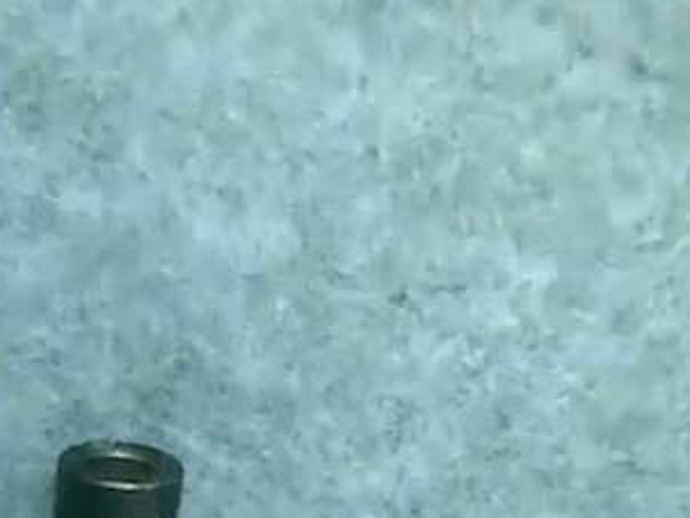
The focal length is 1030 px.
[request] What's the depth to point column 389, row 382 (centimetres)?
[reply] About 15.1 cm
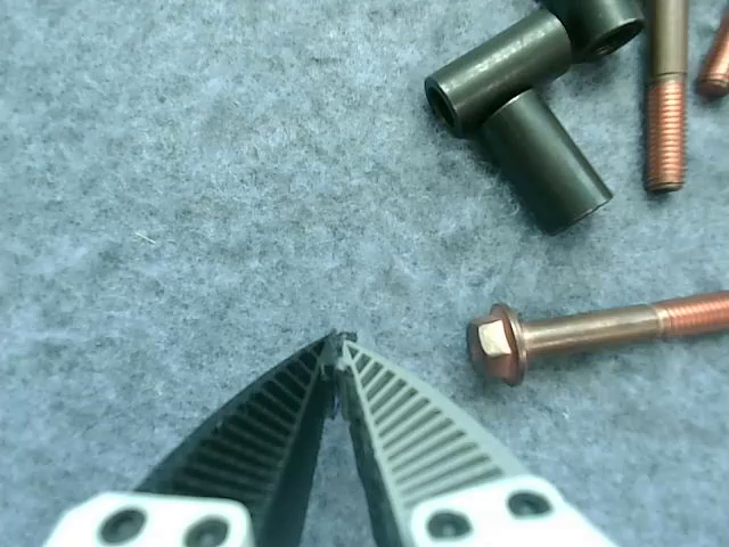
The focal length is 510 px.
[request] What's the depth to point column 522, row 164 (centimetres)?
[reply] About 12.9 cm
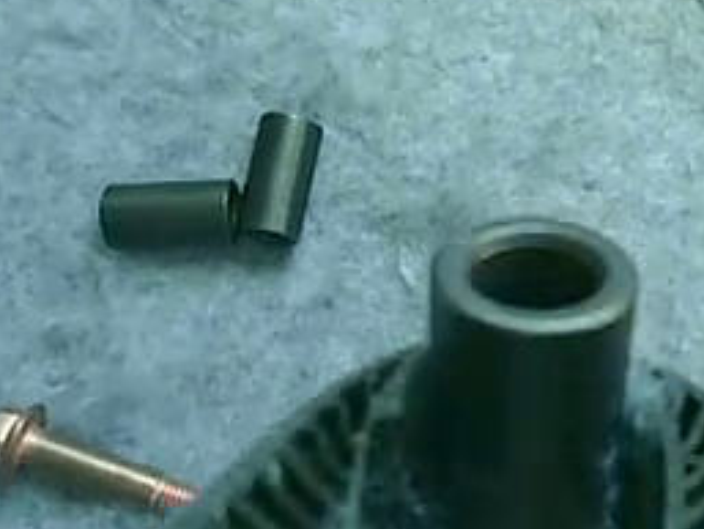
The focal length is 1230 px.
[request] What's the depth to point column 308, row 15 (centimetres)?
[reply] About 37.3 cm
